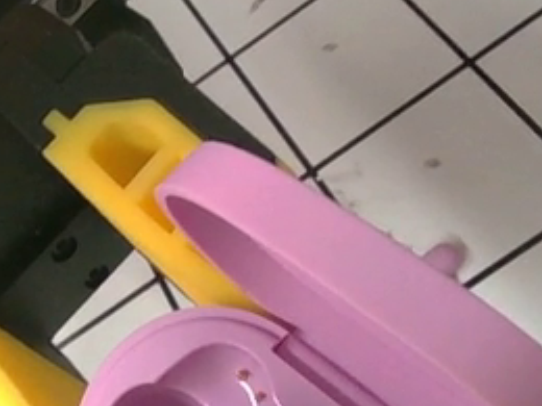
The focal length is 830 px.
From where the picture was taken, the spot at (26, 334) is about 167 mm away.
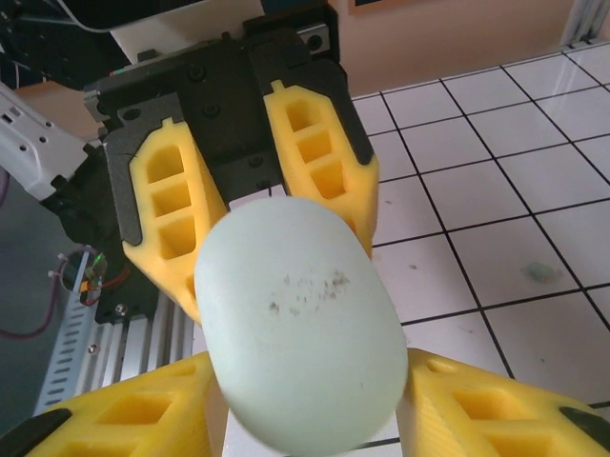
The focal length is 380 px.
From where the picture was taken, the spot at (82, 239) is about 396 mm away.
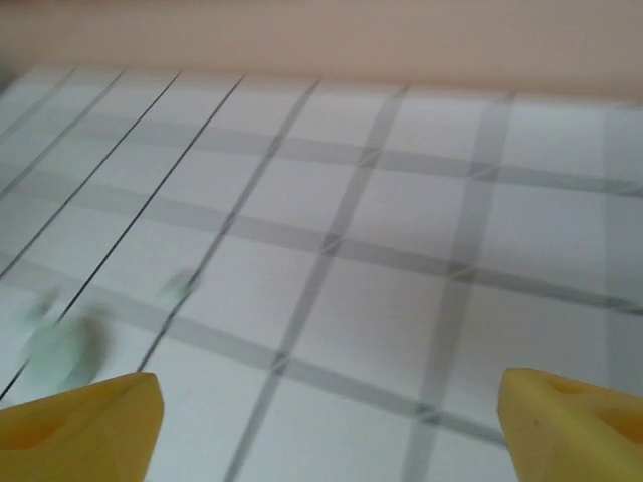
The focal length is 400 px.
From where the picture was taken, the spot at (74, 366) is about 300 mm away.
